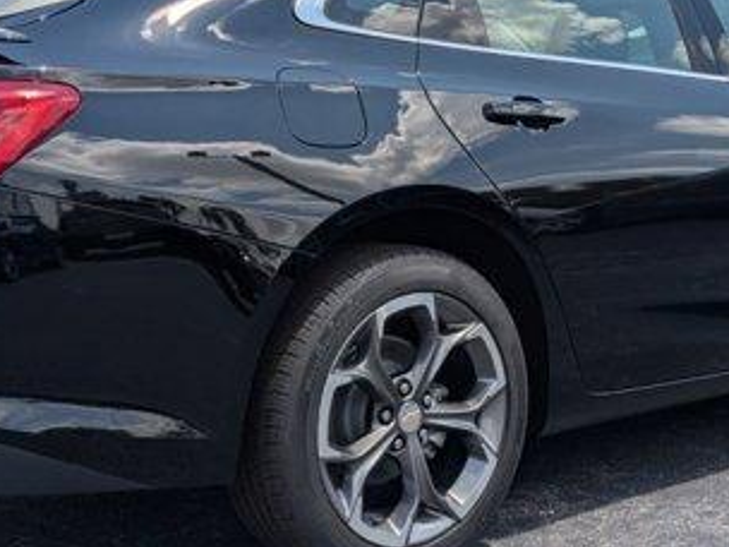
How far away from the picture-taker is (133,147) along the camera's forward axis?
8.27 ft

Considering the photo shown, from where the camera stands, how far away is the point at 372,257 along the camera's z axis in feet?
9.39

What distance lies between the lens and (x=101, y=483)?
2581mm

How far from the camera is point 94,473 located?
256 centimetres

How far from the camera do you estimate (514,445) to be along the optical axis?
314 centimetres

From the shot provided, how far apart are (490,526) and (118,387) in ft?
4.13

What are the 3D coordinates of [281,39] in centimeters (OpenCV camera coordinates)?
(-18, -52, 282)

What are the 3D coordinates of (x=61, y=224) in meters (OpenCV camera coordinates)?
(-0.57, -0.09, 2.44)

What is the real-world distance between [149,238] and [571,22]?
57.1 inches

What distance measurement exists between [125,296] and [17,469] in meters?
0.39

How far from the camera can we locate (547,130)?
10.3ft

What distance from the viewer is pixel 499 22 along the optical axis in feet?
10.7

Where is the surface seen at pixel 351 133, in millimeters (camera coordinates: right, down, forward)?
(-29, -306, 2793)

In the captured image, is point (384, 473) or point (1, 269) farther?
point (384, 473)

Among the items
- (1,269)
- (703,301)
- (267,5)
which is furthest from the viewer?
(703,301)

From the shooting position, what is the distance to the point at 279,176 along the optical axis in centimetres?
267

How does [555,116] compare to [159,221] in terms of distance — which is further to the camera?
[555,116]

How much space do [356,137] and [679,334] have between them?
1.18m

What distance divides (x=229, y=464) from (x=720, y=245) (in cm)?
157

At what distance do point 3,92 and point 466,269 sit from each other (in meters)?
1.14

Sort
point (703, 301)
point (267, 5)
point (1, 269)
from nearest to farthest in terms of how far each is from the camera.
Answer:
point (1, 269)
point (267, 5)
point (703, 301)

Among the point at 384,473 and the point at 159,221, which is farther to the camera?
the point at 384,473

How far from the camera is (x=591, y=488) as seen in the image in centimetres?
372
